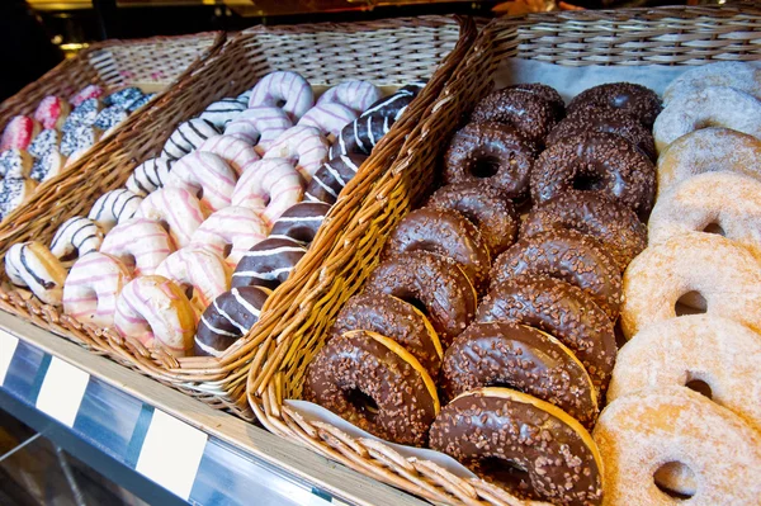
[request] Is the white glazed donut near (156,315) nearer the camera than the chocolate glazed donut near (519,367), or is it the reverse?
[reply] the chocolate glazed donut
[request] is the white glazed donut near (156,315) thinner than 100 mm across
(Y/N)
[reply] Y
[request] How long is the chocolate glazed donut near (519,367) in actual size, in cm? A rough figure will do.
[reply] 9 cm
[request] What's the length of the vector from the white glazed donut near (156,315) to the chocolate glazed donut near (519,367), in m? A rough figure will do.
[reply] 0.29 m
